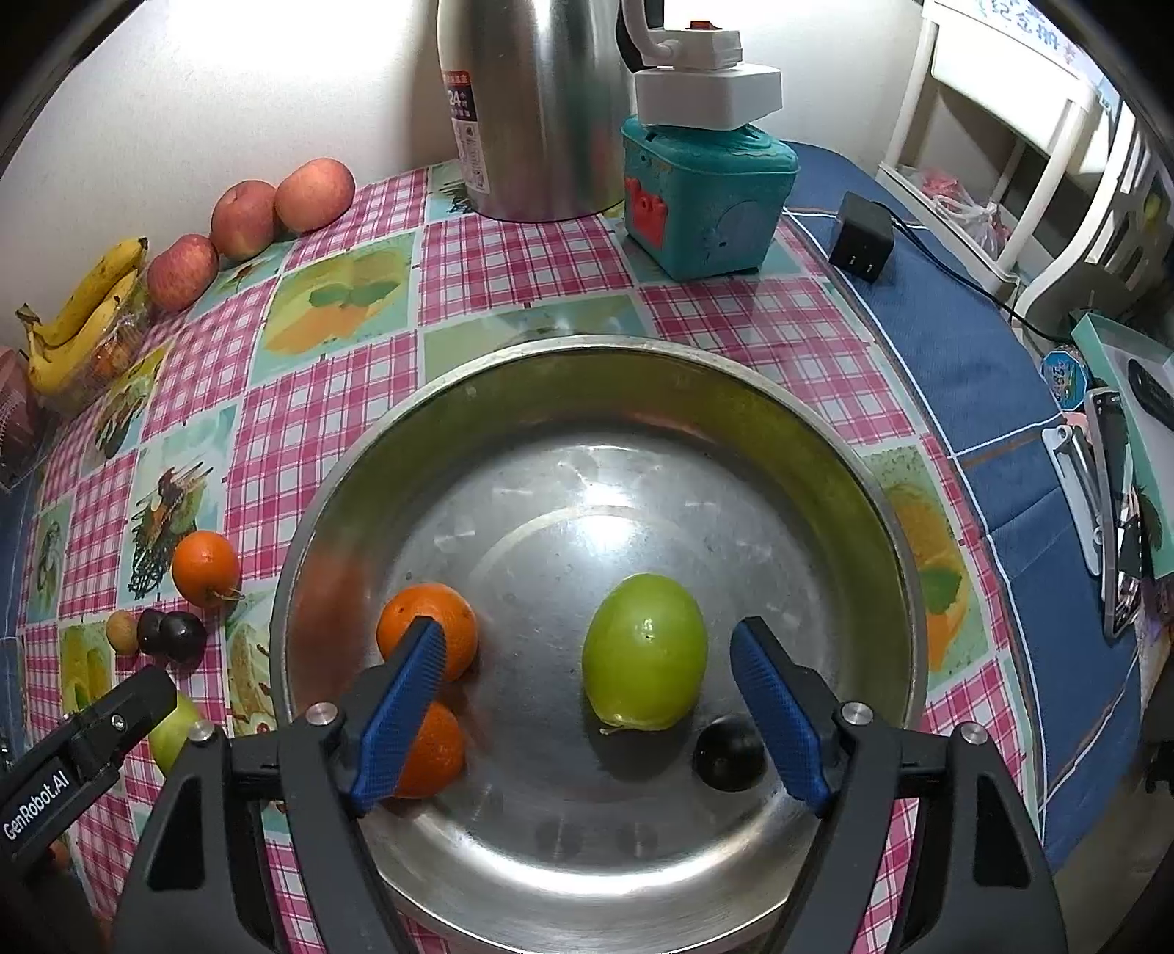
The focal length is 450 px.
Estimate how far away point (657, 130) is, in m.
0.17
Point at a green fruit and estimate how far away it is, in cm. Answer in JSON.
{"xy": [644, 652], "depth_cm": 12.4}
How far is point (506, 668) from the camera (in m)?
0.16
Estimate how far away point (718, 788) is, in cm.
12.4
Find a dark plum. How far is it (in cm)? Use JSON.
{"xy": [727, 756], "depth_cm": 12.3}
